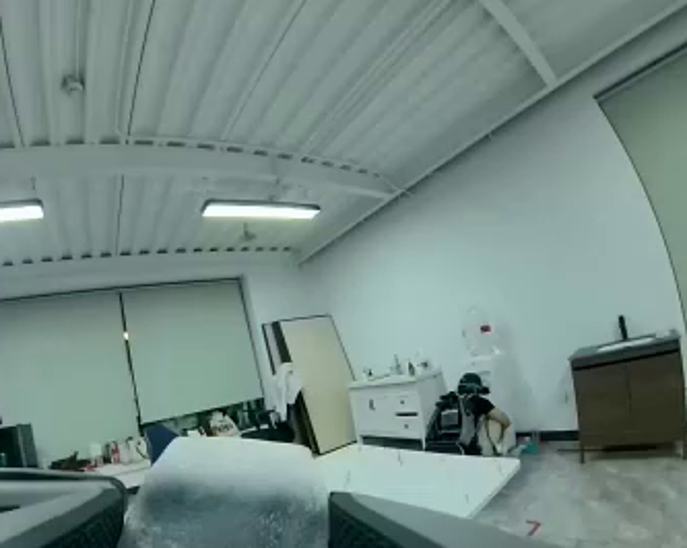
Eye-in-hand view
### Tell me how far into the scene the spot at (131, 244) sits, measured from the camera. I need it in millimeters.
Depth: 3115 millimeters.

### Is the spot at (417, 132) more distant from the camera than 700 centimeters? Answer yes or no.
no

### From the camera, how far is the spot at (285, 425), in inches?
Looks like 127.4 inches.

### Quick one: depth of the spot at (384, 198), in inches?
The depth is 146.1 inches.

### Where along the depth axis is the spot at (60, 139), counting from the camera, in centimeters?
151.6 centimeters from the camera.

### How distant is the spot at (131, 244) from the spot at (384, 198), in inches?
They're about 116.3 inches apart.

